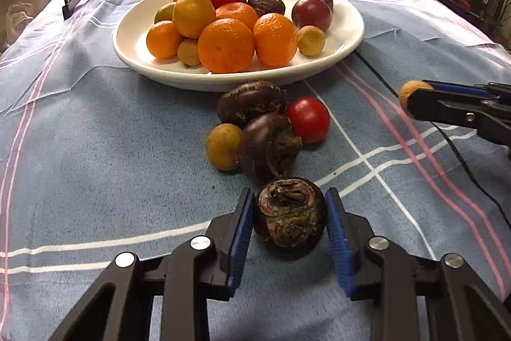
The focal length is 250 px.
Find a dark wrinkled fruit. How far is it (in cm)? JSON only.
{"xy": [249, 101], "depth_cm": 13.6}
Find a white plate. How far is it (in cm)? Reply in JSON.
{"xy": [345, 32], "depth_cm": 24.1}
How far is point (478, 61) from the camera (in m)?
0.281
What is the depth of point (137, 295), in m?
0.055
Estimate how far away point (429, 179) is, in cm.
15.2
